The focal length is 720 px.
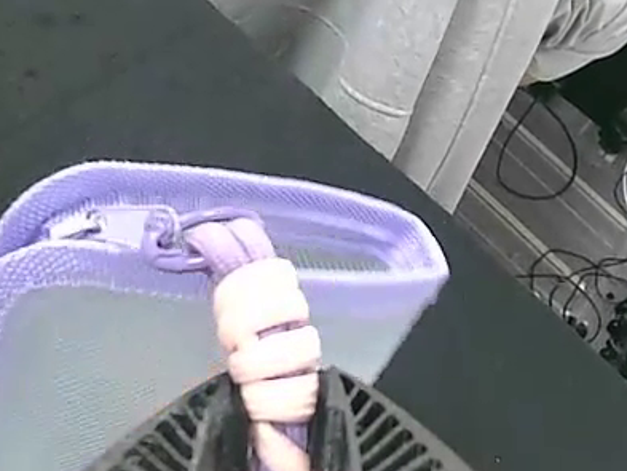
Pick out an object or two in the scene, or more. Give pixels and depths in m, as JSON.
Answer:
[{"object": "purple pouch", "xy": [114, 355], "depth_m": 0.171}]

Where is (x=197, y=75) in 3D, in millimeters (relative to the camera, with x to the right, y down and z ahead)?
(-69, -95, 438)

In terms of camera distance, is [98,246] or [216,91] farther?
[216,91]

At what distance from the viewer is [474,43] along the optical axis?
613mm

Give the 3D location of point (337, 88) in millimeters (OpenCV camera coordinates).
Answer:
(19, -117, 584)

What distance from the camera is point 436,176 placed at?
2.216ft

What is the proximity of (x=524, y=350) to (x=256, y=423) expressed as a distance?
1.071 ft

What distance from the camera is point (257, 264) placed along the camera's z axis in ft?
0.441

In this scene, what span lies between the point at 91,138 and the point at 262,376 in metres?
0.304

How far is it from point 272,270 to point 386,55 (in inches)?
18.07

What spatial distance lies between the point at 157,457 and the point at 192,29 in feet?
1.259

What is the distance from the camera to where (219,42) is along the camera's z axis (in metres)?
0.454

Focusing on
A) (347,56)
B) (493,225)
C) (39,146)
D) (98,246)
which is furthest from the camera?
(493,225)

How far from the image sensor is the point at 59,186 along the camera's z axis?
0.153m

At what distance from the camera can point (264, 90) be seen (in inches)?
17.62

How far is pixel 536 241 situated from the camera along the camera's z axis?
1.343 m

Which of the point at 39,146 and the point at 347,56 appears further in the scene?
the point at 347,56

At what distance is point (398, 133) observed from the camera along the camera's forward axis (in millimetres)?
616
